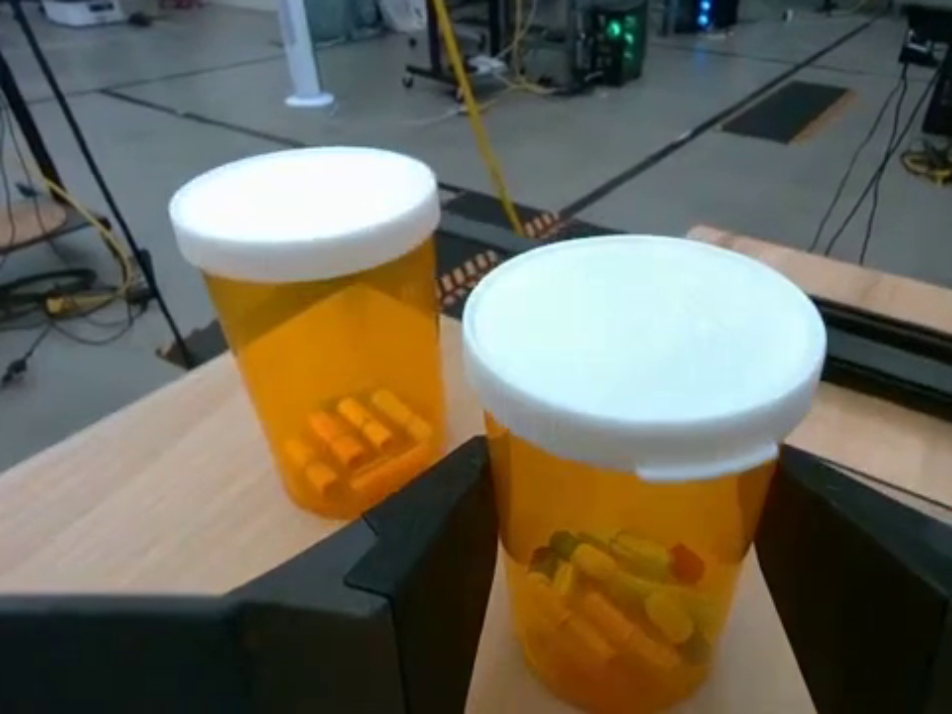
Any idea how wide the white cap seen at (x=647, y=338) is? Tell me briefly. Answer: Around 43 millimeters across.
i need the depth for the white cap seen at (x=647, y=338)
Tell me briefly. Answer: Depth: 76 millimeters.
